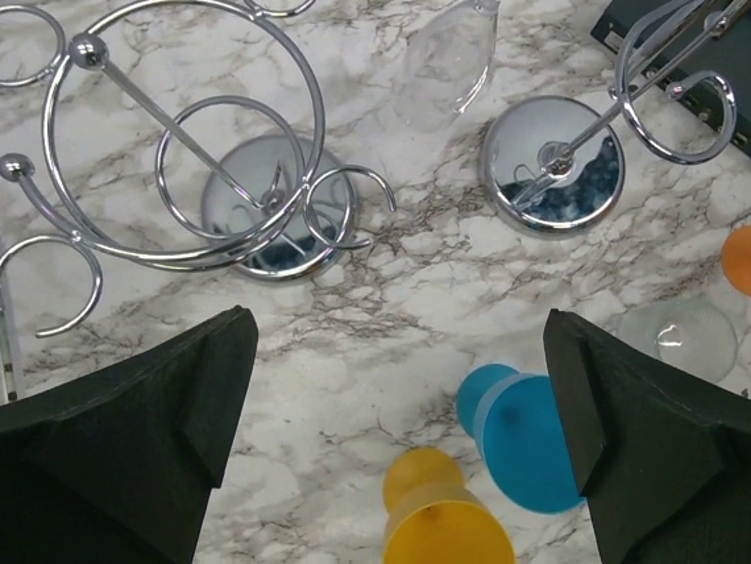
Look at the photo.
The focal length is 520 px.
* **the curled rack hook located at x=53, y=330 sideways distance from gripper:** Left: 8.8 in
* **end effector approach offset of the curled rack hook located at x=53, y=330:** 3.4 in
